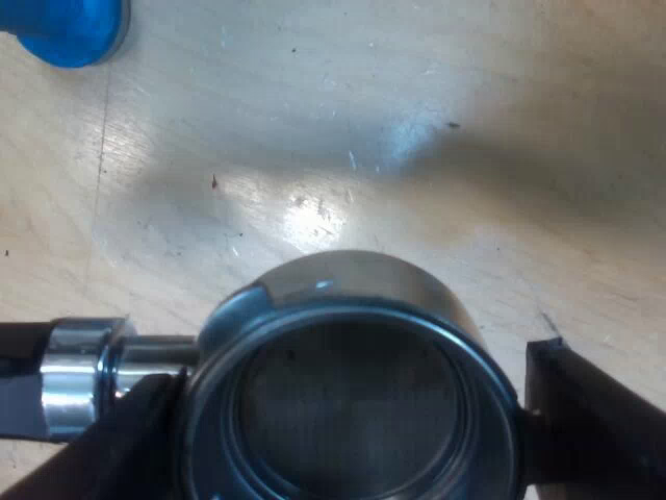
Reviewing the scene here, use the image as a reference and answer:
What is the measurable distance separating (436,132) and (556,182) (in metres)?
0.049

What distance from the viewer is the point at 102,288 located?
30.2 centimetres

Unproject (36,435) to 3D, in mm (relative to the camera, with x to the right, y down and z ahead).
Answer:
(-61, 35, 128)

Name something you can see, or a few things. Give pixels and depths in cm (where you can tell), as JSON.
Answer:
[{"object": "wooden table", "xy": [437, 115], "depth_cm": 24.4}, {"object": "metal holder", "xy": [342, 272]}, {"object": "blue tamper", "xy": [71, 25], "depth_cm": 25.0}]

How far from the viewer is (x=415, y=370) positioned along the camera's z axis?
131 millimetres

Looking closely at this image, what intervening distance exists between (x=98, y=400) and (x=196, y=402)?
0.040 metres

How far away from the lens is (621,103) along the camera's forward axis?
228 millimetres

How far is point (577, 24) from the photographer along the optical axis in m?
0.224

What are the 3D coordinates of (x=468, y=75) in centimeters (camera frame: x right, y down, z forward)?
(4.7, -6.9, 23.7)

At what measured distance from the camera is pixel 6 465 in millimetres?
345

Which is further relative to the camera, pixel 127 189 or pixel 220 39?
pixel 127 189

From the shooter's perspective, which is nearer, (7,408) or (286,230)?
(7,408)

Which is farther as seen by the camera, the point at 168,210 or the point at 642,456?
the point at 168,210

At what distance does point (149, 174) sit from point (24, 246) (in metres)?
0.078

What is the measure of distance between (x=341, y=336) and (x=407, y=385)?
0.056 ft

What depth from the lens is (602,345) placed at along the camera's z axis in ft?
0.830

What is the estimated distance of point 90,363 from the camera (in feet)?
0.417

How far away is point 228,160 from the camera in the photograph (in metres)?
0.269
